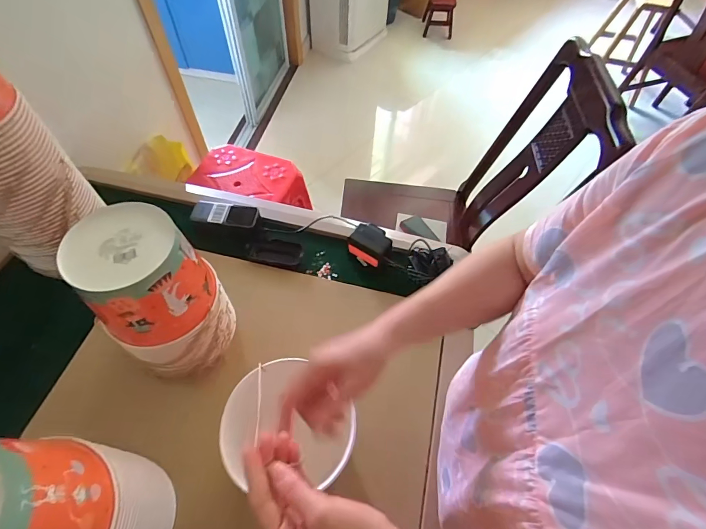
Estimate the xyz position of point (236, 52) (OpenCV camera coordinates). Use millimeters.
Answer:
(-584, -1062, 1885)

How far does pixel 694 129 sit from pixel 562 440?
23.5cm

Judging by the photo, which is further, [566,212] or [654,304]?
[566,212]

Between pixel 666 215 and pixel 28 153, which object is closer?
pixel 666 215

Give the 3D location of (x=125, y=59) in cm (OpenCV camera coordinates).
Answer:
(-68.8, -62.0, 113.8)

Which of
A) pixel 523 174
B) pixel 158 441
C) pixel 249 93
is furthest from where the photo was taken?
pixel 249 93

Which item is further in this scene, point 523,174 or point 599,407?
point 523,174

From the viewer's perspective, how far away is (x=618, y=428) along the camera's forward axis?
0.25 m

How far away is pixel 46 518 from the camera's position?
0.30 m

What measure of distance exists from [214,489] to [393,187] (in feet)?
3.33

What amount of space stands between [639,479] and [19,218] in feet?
2.63

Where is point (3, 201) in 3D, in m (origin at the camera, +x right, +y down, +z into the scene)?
(-0.516, -0.093, 0.555)

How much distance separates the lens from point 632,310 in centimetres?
25.8

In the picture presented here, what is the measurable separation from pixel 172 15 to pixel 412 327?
2.56m

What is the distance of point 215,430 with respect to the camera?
653mm

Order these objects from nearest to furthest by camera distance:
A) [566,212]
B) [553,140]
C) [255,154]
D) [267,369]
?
[566,212] → [267,369] → [553,140] → [255,154]

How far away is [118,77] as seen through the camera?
115.9cm

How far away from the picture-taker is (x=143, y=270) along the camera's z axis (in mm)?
435

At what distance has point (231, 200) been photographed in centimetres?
82.0

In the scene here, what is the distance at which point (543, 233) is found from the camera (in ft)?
1.24

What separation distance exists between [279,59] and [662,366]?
2.68 m

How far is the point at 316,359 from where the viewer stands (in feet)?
1.18

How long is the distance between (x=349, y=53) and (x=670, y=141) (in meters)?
2.64
